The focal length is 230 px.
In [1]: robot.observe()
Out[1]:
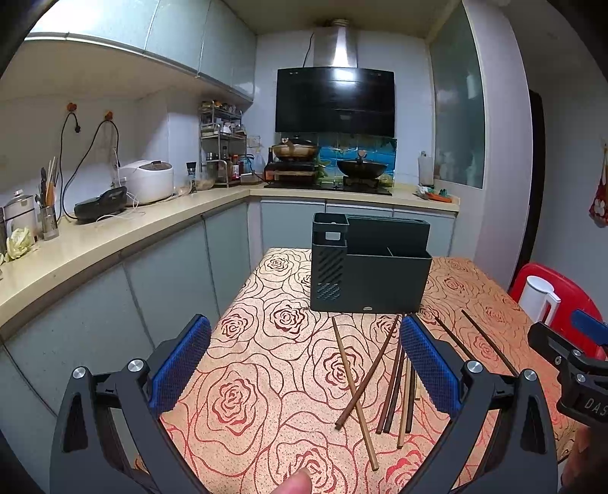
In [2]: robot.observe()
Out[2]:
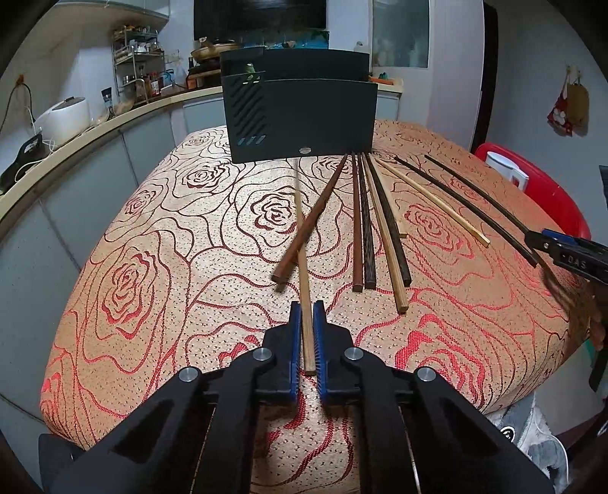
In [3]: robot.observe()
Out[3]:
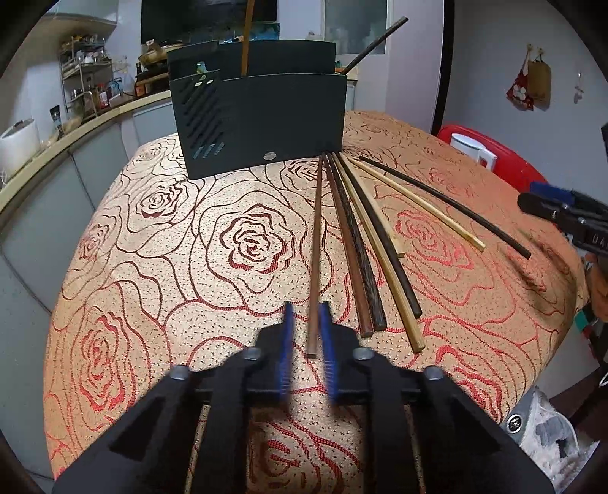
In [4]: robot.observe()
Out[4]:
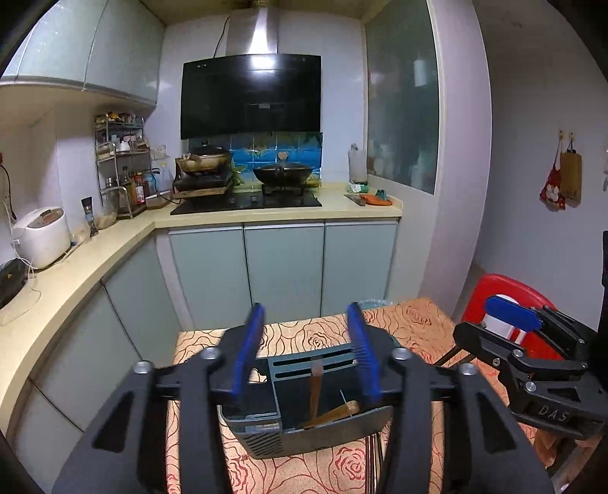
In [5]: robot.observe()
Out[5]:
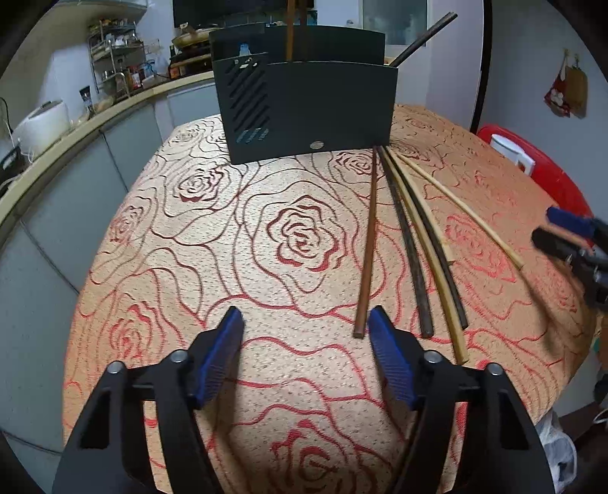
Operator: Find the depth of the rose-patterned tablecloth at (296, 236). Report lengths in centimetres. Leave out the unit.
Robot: 17
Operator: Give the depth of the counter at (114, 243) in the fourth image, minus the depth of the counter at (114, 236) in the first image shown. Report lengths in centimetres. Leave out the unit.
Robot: 20
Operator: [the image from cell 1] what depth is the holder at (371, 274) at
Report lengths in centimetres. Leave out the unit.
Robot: 38
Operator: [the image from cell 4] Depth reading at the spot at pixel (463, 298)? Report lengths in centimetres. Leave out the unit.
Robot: 164
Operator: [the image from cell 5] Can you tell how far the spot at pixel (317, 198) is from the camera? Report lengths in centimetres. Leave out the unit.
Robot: 20
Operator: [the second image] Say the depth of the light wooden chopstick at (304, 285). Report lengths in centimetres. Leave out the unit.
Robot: 15
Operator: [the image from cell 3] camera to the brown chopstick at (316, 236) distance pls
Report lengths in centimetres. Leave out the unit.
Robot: 18
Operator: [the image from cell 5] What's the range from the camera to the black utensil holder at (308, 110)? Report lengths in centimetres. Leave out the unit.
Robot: 22
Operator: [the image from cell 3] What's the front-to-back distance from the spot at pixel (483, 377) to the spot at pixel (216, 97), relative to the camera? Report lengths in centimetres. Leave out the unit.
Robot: 10
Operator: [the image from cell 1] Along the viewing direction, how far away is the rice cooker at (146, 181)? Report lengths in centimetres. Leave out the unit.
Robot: 86
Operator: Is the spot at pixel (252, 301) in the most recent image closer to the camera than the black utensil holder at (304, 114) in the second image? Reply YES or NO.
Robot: YES
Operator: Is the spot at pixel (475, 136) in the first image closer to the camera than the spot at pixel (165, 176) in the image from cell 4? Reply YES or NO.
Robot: YES
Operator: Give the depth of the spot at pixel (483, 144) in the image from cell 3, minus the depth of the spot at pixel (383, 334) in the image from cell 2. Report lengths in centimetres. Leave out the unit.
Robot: 50
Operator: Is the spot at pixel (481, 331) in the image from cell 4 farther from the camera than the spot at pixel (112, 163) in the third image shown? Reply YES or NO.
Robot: NO
